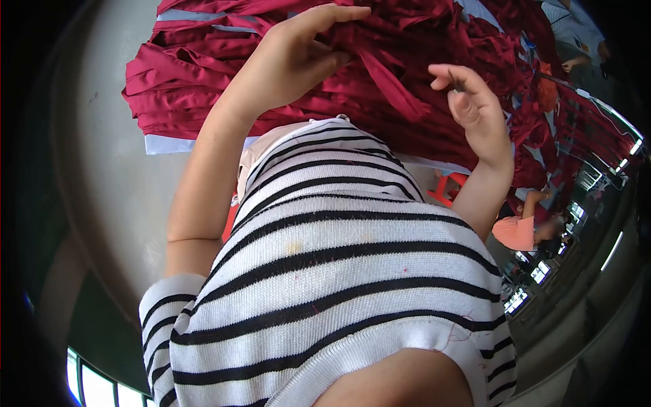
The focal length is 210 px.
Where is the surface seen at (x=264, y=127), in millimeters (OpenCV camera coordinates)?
(-134, -157, 362)

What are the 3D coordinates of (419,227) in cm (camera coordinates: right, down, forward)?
(5.6, 1.2, 13.0)

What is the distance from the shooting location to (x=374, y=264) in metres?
0.11

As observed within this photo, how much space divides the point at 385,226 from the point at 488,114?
158mm

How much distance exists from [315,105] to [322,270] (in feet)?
1.01

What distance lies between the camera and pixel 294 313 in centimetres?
9.7

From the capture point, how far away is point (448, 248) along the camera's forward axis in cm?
12.6

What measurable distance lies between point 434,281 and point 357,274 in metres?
0.06

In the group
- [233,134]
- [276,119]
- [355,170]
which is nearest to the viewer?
[233,134]

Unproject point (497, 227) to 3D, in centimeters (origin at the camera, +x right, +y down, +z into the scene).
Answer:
(120.2, 13.2, 118.5)

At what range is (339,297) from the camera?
0.10 metres

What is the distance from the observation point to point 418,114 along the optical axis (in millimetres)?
189

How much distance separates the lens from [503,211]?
52.72 inches

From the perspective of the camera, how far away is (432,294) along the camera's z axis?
0.394ft

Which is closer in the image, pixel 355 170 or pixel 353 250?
pixel 353 250

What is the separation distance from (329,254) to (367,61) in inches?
6.84

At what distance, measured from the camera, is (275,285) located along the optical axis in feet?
0.33

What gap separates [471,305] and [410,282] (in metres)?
0.06

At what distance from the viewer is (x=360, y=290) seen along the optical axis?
10.9cm

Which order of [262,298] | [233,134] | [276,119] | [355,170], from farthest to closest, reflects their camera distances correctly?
1. [276,119]
2. [355,170]
3. [233,134]
4. [262,298]

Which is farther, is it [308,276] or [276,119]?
[276,119]

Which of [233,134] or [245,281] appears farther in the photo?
[233,134]

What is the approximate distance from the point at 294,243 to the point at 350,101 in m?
0.32
